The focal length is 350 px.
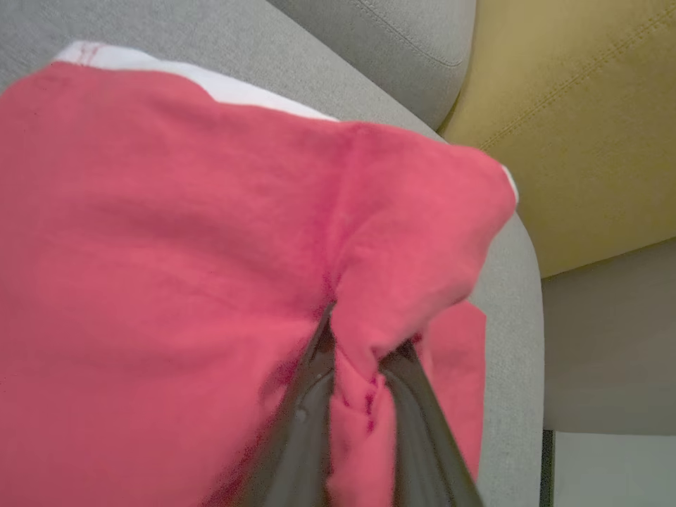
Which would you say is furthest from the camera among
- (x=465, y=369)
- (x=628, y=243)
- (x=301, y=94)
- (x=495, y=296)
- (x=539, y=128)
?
(x=628, y=243)

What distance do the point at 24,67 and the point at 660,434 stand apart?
83.7 cm

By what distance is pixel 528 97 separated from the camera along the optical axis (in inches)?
15.18

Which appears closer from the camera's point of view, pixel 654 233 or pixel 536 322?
pixel 536 322

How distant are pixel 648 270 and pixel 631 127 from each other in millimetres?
246

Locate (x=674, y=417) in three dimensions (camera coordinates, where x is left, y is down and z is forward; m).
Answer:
(-0.488, 0.236, 0.444)

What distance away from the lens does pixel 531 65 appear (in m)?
0.39

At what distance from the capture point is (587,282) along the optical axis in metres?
0.53

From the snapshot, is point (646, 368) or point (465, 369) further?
point (646, 368)

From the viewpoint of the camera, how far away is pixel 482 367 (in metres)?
0.23

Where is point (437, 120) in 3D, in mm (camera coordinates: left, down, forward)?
(-141, -188, 499)

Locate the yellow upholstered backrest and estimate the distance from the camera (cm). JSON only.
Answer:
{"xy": [644, 106], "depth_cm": 31.8}

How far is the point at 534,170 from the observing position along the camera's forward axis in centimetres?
40.8

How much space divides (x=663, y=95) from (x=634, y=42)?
0.183ft

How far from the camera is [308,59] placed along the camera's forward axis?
296 millimetres

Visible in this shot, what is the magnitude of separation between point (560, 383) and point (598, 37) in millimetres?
451

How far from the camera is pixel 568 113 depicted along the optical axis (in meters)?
0.36

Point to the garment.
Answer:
(151,246)

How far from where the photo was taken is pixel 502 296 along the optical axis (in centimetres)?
31.5
